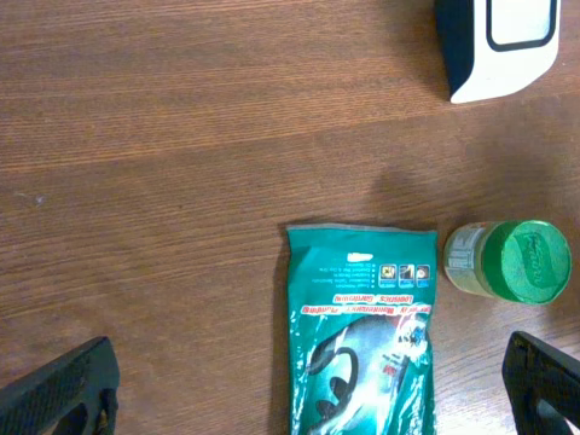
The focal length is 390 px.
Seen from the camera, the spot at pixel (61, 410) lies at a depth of 77 millimetres.
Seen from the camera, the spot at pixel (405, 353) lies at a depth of 341 millimetres.
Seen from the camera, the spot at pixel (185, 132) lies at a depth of 338 millimetres.
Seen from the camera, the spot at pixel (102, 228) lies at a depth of 321 millimetres.
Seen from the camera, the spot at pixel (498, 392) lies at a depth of 372 millimetres.
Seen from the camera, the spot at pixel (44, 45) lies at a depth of 323 millimetres.
